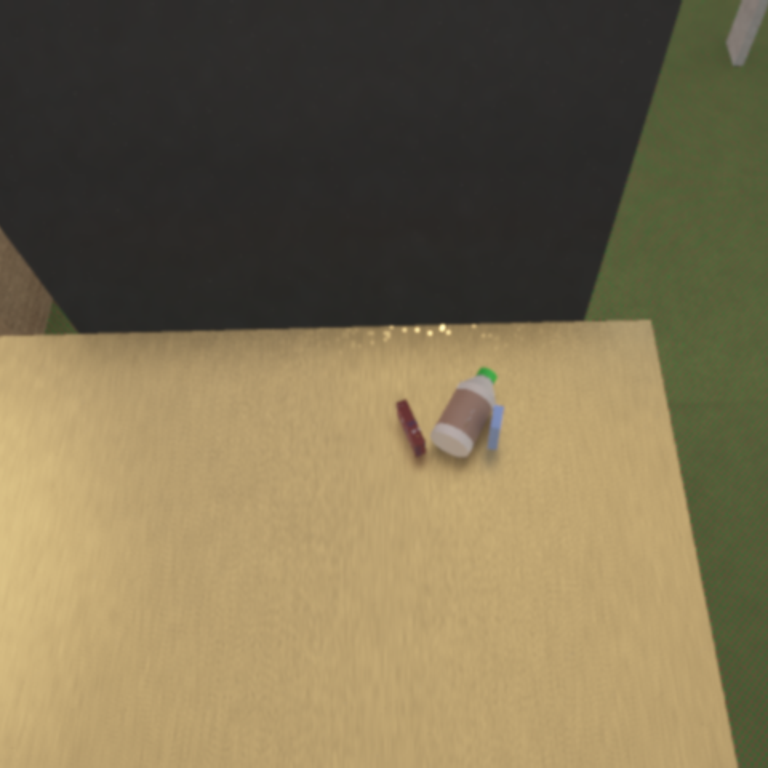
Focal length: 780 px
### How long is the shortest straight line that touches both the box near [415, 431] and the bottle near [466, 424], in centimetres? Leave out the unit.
1.1

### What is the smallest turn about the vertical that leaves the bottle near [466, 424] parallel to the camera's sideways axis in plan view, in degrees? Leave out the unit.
61

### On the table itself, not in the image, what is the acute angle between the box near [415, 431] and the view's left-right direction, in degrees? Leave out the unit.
69

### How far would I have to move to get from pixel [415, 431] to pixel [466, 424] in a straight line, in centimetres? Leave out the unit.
7.4

